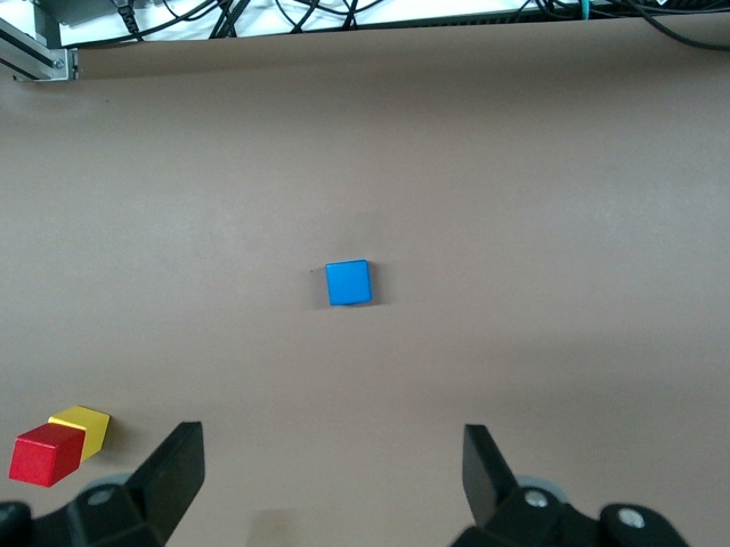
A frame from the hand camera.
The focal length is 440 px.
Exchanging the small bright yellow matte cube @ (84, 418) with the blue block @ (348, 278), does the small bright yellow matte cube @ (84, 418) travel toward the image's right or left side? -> Right.
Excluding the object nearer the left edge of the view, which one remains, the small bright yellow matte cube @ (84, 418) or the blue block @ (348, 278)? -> The blue block.
